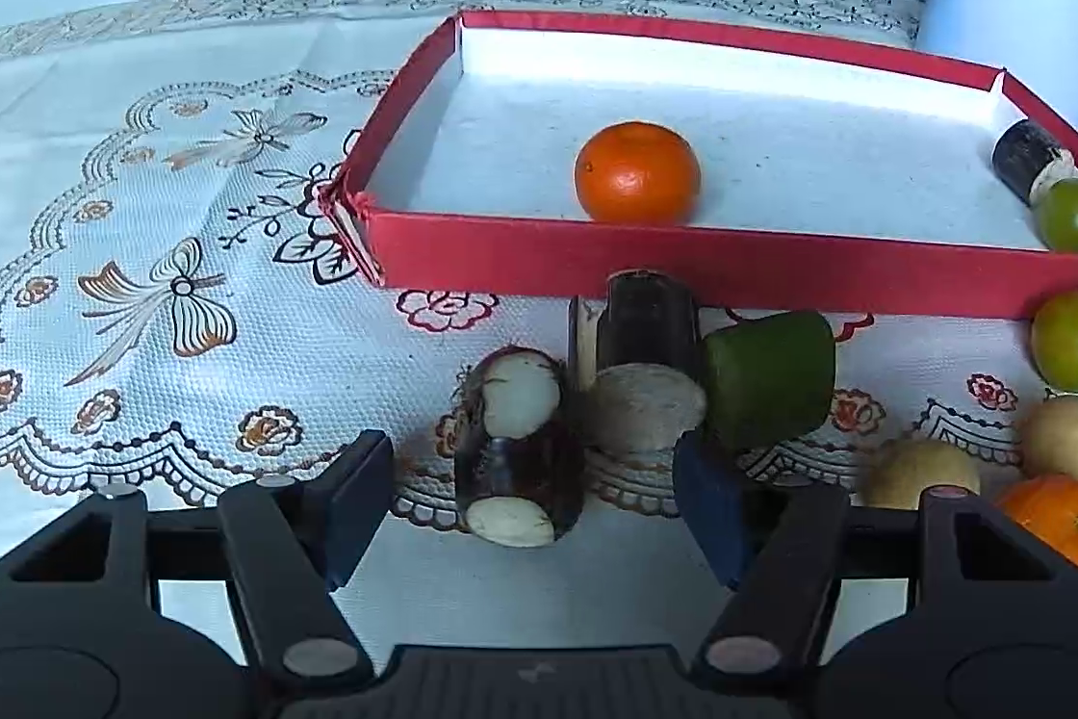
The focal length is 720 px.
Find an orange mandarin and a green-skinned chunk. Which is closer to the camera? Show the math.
Orange mandarin: pixel (638, 172), depth: about 23.0 cm
Green-skinned chunk: pixel (773, 384), depth: about 16.0 cm
Comparison: 16.0 < 23.0
Answer: green-skinned chunk
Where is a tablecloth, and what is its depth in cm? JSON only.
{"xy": [61, 249], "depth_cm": 23.6}
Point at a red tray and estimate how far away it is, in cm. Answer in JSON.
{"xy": [763, 269], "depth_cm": 20.5}
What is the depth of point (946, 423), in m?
0.179
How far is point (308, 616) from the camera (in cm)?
6.6
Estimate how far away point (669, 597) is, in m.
0.140
